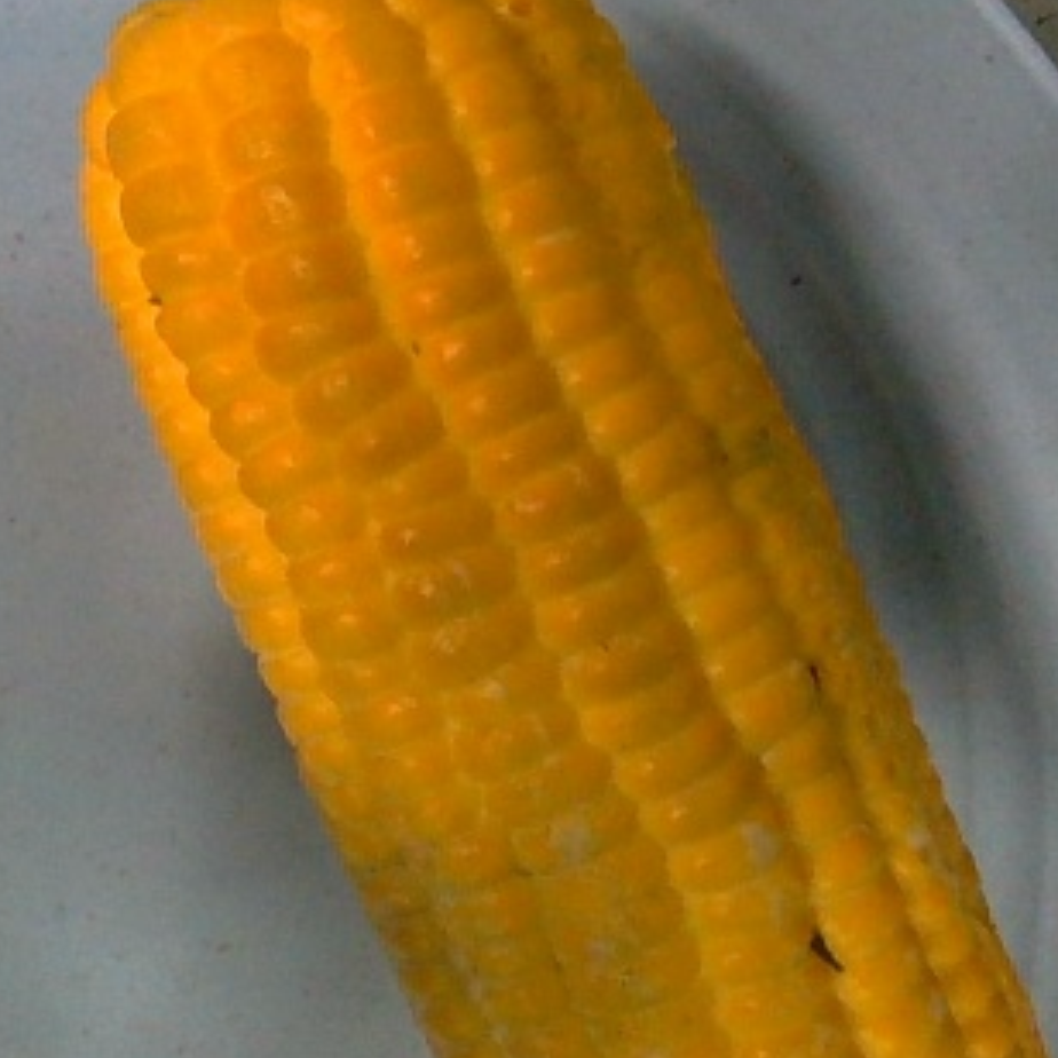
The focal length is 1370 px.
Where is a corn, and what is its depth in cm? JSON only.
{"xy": [510, 503], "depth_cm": 9.5}
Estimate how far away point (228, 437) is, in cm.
10.1
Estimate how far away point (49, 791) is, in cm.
12.9
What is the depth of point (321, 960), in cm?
13.3
